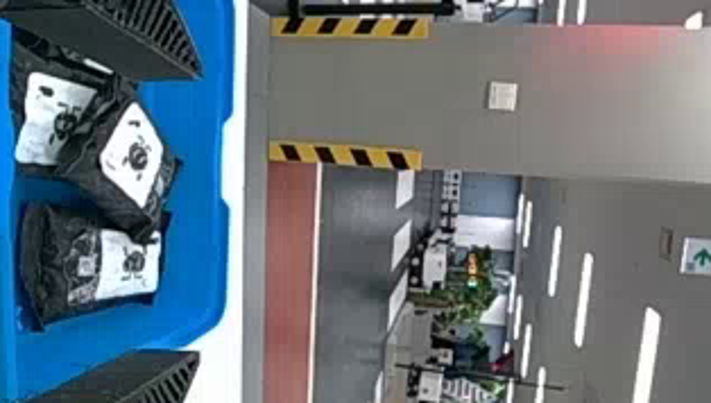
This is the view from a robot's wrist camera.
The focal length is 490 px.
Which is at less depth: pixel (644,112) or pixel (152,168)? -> pixel (152,168)
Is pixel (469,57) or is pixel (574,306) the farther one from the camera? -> pixel (574,306)
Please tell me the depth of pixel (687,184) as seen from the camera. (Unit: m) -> 2.12
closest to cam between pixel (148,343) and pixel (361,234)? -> pixel (148,343)
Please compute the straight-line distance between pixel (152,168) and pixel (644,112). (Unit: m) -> 2.31
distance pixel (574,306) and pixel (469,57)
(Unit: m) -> 5.74
